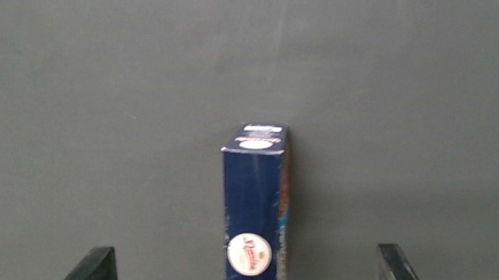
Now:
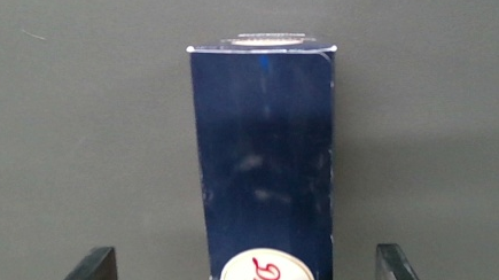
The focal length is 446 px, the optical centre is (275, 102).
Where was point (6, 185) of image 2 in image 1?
[103, 202]
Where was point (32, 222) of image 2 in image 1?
[116, 225]
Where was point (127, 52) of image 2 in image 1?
[182, 128]
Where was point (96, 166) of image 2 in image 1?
[158, 193]
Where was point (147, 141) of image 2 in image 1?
[189, 180]
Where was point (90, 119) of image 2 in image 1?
[157, 166]
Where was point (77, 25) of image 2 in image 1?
[155, 112]
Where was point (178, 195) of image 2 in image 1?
[205, 213]
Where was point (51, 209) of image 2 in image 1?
[128, 218]
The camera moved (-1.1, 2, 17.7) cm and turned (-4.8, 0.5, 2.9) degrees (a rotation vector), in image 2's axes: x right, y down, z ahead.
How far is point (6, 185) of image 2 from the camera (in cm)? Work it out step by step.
In image 1: (103, 202)
Lens distortion: small
With the camera's turn undone = (103, 202) rotated by (4.8, -0.5, -2.9) degrees = (106, 172)
Disparity in x = 106 - 6 = 100 px
Pixels from centre = 106 - 275 = -169 px
Depth = (focal length * move right - pixels from centre * move ahead) / disparity = (446 * (-1.1) - (-169) * 17.7) / 100 = (-490.6 - (-2991.3)) / 100 = 2500.7 / 100 = 25.0 cm
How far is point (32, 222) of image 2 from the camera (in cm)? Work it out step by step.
In image 1: (116, 225)
Lens distortion: small
With the camera's turn undone = (116, 225) rotated by (4.8, -0.5, -2.9) degrees = (120, 194)
Disparity in x = 120 - 32 = 88 px
Pixels from centre = 120 - 275 = -155 px
Depth = (focal length * move right - pixels from centre * move ahead) / disparity = (446 * (-1.1) - (-155) * 17.7) / 88 = (-490.6 - (-2743.5)) / 88 = 2252.9 / 88 = 25.6 cm
